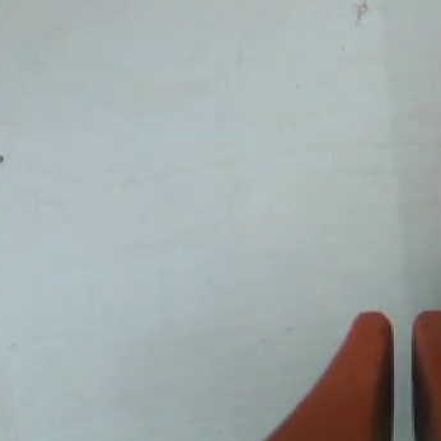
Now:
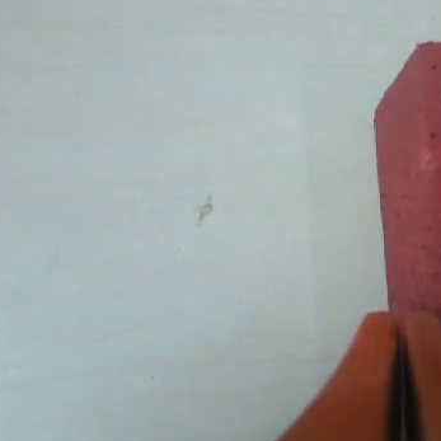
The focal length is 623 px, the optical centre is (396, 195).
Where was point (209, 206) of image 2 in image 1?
[365, 7]
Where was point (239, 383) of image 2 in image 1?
[406, 162]
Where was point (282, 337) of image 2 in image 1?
[439, 123]
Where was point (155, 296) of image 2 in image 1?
[328, 88]
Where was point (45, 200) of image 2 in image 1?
[226, 3]
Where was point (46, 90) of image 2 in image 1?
out of view
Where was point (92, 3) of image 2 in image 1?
out of view
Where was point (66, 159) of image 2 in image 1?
out of view
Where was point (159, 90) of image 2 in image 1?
out of view
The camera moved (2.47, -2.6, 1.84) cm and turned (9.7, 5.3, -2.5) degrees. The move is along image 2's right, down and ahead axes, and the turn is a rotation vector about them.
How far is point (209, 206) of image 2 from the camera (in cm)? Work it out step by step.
Same point in image 1: (365, 7)
Lens distortion: small
Without the rotation = (365, 7) rotated by (-9.7, -5.3, 2.5) degrees = (315, 114)
Disparity in x = 315 − 209 = 106 px
Pixels from centre = 315 − 396 = -81 px
Depth = (focal length × move right − pixels from centre × move ahead) / disparity = (623 × 2.47 − (-81) × 1.84) / 106 = (1538.81 − (-149.04)) / 106 = 1687.85 / 106 = 15.9 cm
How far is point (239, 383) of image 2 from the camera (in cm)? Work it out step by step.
Same point in image 1: (406, 162)
Lens distortion: small
Without the rotation = (406, 162) rotated by (-9.7, -5.3, 2.5) degrees = (347, 267)
Disparity in y = 267 − 383 = -116 px
Pixels from centre = 267 − 195 = 72 px
Depth = (focal length × move down − pixels from centre × move ahead) / disparity = (623 × (-2.6) − 72 × 1.84) / (-116) = (-1619.8 − 132.48) / (-116) = -1752.28 / (-116) = 15.1 cm
